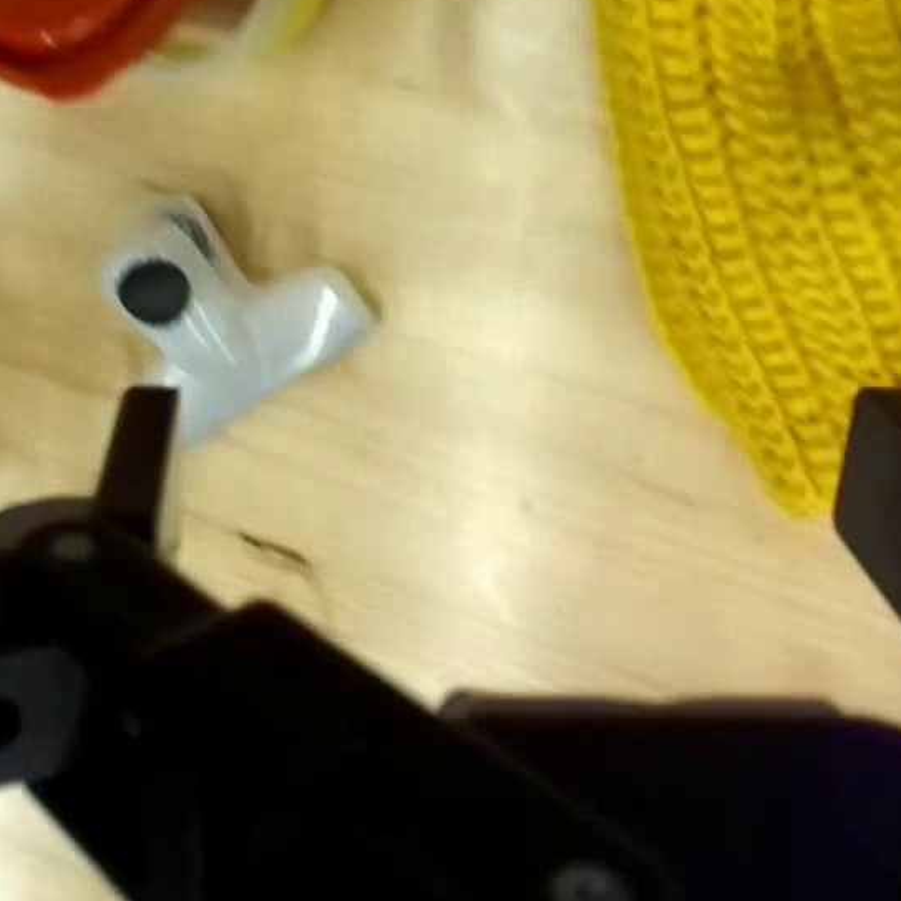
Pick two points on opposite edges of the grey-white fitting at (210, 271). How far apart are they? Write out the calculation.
Physical span ≈ 7.4 cm
Edges: (165, 197), (283, 389)
Apparent span = √((283 − 165)² + (389 − 197)²) = 225 px
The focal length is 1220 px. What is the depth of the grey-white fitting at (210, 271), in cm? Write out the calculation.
Depth = focal length × physical span / apparent span = 1220 × 7.4 / 225 = 40.1 cm
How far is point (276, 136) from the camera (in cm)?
38.5
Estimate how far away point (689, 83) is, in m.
0.31
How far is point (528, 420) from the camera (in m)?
0.38
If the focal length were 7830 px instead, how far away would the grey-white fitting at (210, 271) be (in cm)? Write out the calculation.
Depth = focal length × physical span / apparent span = 7830 × 7.4 / 225 = 257.5 cm
